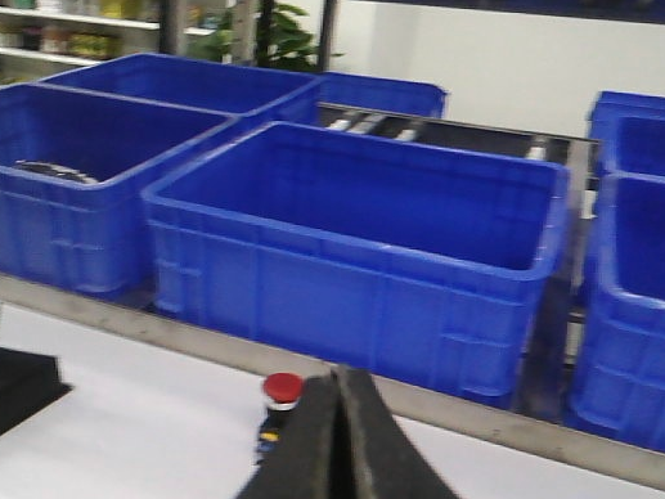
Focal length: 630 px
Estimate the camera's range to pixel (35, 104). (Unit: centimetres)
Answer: 108.0 cm
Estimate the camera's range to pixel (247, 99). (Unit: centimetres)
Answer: 126.2 cm
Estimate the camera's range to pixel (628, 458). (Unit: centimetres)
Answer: 57.9 cm
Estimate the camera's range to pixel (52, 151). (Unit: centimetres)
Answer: 110.2 cm
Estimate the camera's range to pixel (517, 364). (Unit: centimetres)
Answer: 62.6 cm
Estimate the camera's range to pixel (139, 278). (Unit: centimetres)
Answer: 79.9 cm
